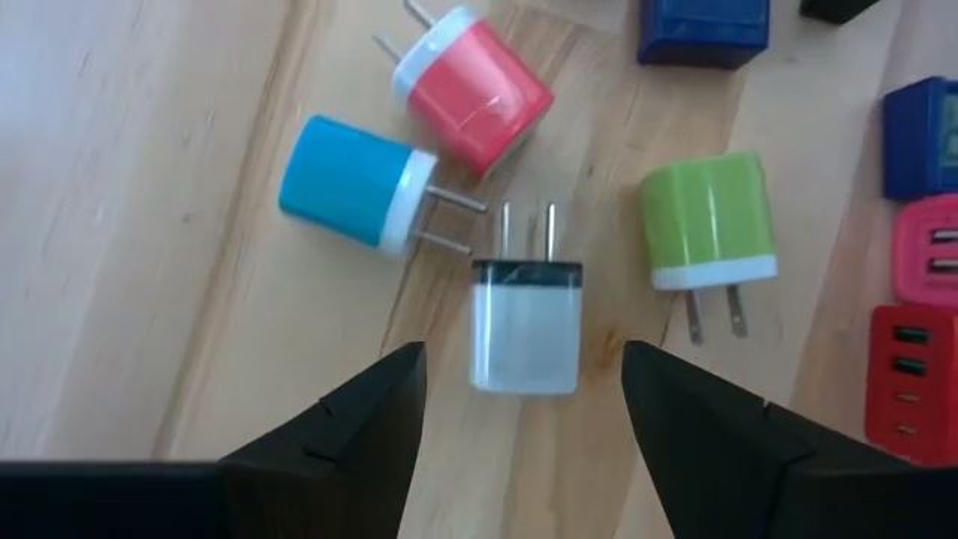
Along the image's horizontal, which way should someone push the green adapter to move it toward the blue charger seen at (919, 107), left or right?
Options: left | right
right
If the blue charger is towed to the left on screen, is it being pulled toward the green adapter?
Options: yes | no
yes
